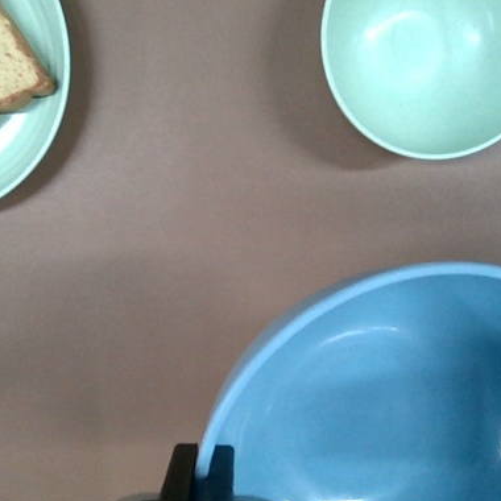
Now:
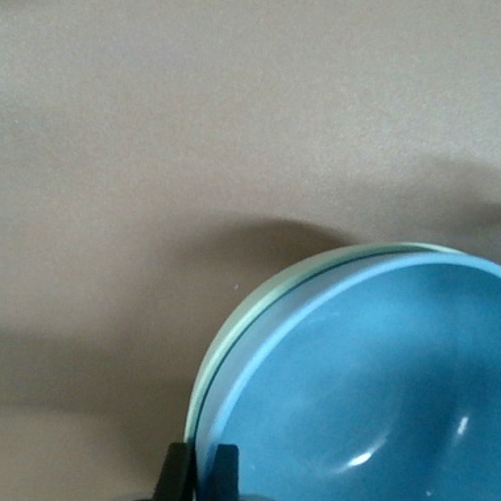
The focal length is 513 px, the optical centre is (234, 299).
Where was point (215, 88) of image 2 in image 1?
out of view
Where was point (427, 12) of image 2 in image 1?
out of view
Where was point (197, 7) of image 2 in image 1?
out of view
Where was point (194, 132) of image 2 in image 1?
out of view
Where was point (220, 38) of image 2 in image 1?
out of view
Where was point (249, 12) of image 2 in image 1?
out of view
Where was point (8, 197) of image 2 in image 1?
out of view
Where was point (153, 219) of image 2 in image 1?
out of view
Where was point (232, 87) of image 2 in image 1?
out of view
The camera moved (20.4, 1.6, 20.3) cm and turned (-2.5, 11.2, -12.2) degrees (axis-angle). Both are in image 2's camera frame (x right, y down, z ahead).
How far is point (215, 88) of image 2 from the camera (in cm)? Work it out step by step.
In image 1: out of view, so can't triangulate
Depth ≈ 18.6 cm
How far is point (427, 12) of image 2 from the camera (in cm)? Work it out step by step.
In image 1: out of view, so can't triangulate
Depth ≈ 18.9 cm
